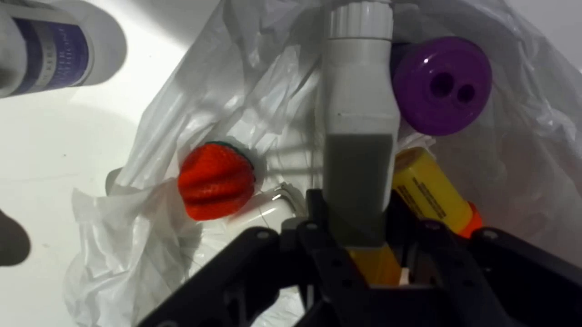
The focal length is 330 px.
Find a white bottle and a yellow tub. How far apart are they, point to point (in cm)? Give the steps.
White bottle: pixel (359, 104), depth ≈ 13.2 cm
Yellow tub: pixel (425, 193), depth ≈ 18.1 cm
Offset across the image ≈ 6.0 cm
Depth offset = 18.1 - 13.2 = 4.9 cm
Straight-line distance = sqrt(offset across the image^2 + depth offset^2) = sqrt(6.0^2 + 4.9^2) = 7.7 cm
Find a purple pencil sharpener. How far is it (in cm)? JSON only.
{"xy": [443, 97], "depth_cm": 14.5}
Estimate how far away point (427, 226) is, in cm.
12.5
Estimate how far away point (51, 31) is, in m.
0.16
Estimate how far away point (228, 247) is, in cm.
11.2
